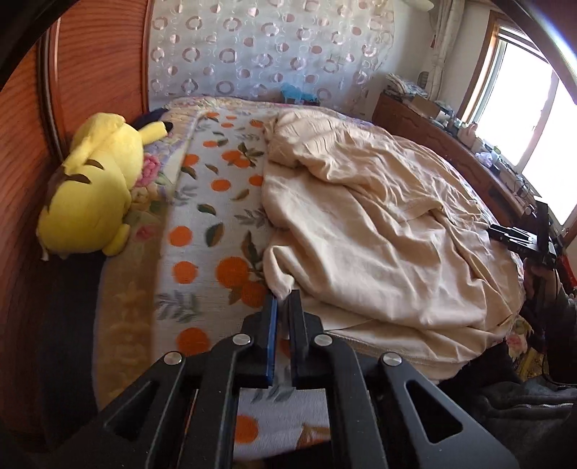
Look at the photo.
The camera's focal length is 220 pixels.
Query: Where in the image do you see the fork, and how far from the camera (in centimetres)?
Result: This photo doesn't show any fork.
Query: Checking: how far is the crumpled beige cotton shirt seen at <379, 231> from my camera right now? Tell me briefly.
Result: It's about 19.6cm away.
